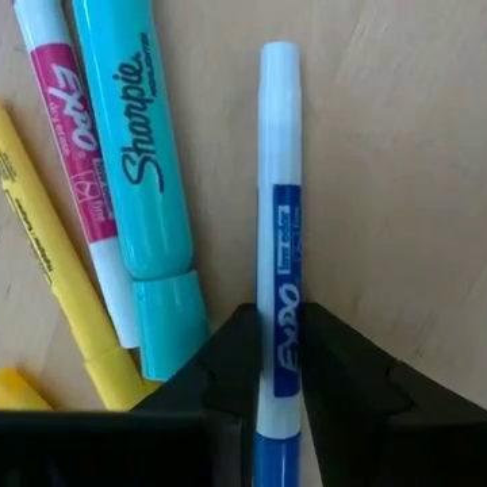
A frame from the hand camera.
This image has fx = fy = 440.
Operator: From the camera's view, which side of the teal Sharpie should you push, left or right, to slide it away from the blue Expo marker @ (280, 203)?
Robot: right
Operator: Suppose the teal Sharpie is rotated so it points at the blue Expo marker @ (280, 203). Does it then point left or right in the camera's view?
Robot: right
